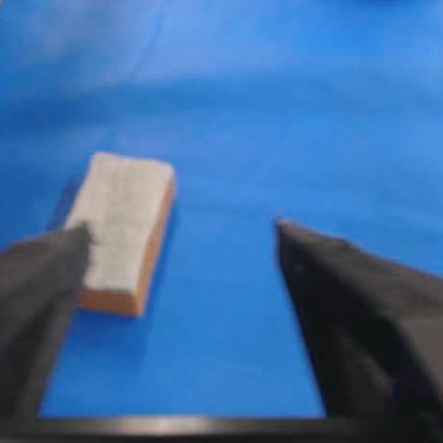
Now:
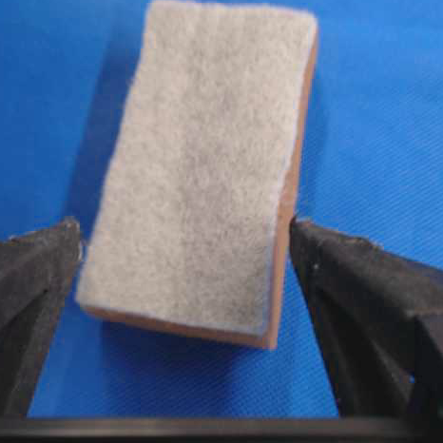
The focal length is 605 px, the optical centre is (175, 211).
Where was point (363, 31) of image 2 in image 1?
[194, 197]
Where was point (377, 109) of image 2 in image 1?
[196, 230]
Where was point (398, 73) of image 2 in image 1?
[208, 216]
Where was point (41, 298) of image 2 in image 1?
on the gripper
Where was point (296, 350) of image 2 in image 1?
[146, 328]
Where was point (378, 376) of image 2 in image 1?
on the gripper
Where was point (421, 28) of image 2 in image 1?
[220, 198]
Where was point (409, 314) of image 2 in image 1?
on the gripper
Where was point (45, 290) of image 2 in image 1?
on the gripper
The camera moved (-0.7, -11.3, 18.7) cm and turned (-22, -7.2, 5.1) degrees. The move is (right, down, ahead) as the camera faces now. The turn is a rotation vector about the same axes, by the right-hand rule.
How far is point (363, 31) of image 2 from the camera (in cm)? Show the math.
In image 1: (194, 197)
Lens distortion: small
Corrected for the turn = (194, 197) rotated by (22, 7.2, -5.1) degrees = (264, -57)
Shift in x = 264 - 363 = -99 px
Pixels from centre = 264 - 175 = 89 px
Depth = (focal length * move right - pixels from centre * move ahead) / shift = (605 * (-0.7) - 89 * 18.7) / (-99) = (-423.5 - 1664.3) / (-99) = -2087.8 / (-99) = 21.1 cm
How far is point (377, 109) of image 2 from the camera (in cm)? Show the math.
In image 1: (196, 230)
Lens distortion: small
Corrected for the turn = (196, 230) rotated by (22, 7.2, -5.1) degrees = (268, -19)
Shift in y = -19 - 109 = -128 px
Pixels from centre = -19 - 211 = -230 px
Depth = (focal length * move down - pixels from centre * move ahead) / shift = (605 * (-11.3) - (-230) * 18.7) / (-128) = (-6836.5 - (-4301)) / (-128) = -2535.5 / (-128) = 19.8 cm
